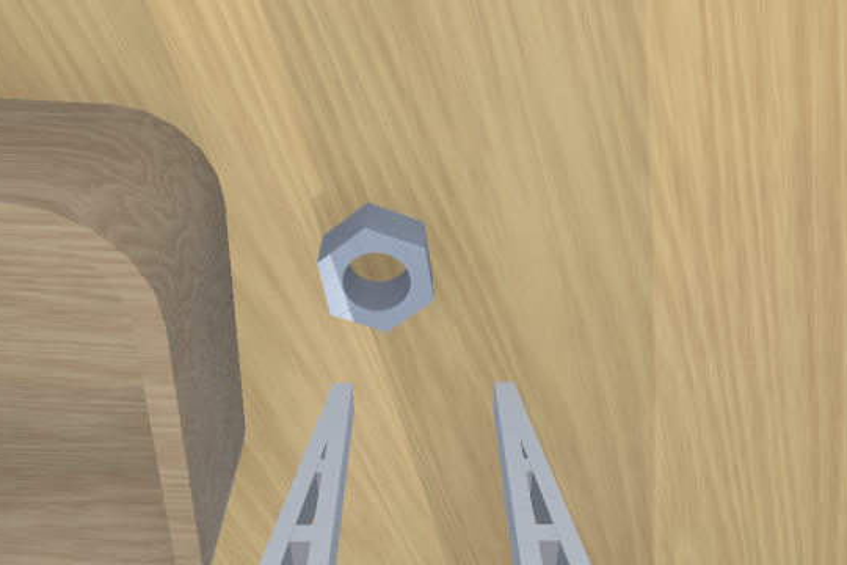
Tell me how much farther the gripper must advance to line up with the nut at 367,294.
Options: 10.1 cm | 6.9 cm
6.9 cm
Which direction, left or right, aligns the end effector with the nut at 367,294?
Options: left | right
left
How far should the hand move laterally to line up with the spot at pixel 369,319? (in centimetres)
left: 1.6 cm
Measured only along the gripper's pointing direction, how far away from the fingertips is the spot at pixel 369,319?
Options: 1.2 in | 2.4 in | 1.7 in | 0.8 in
2.4 in
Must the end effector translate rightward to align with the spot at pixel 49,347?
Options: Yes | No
No
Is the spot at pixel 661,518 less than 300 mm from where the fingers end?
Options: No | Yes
Yes
